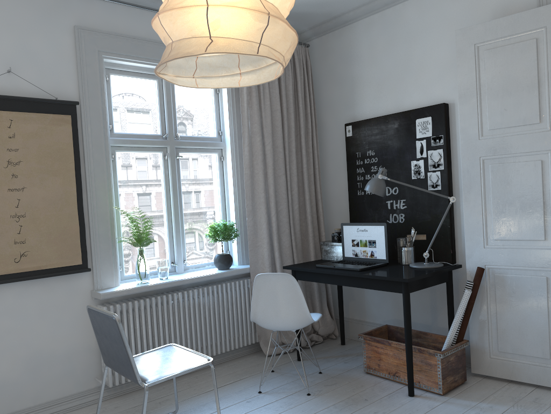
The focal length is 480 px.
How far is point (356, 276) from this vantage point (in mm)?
3221

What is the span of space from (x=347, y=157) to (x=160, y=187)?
5.27ft

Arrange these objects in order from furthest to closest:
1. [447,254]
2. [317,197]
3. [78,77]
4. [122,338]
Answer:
[317,197], [447,254], [78,77], [122,338]

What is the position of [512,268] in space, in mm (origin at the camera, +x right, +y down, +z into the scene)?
(1525, 340, 3070)

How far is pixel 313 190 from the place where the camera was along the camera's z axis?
429 centimetres

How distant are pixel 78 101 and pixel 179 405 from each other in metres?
2.12

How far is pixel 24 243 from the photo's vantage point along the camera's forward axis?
2.96 metres

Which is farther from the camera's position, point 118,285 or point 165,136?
point 165,136

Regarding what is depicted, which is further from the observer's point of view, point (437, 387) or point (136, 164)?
point (136, 164)

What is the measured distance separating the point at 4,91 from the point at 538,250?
11.3 ft

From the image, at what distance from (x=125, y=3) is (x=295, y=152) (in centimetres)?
175

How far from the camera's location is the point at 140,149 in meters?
3.60

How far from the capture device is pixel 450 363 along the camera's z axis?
3.04m

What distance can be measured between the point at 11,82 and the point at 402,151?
276 centimetres

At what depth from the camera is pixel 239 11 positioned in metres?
0.96

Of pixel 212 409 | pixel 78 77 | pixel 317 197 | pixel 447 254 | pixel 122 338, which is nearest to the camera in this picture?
pixel 122 338

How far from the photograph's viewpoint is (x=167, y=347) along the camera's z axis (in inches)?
111

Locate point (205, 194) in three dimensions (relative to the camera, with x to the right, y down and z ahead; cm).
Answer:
(-59, -17, 400)

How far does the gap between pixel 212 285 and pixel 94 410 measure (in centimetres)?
118

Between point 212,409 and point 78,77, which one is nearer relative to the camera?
point 212,409

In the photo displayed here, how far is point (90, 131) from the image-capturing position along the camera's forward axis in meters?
3.24

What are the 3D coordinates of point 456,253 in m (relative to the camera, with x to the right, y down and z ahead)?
(1.33, 0.27, 3.49)

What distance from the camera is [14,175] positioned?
2.92 metres
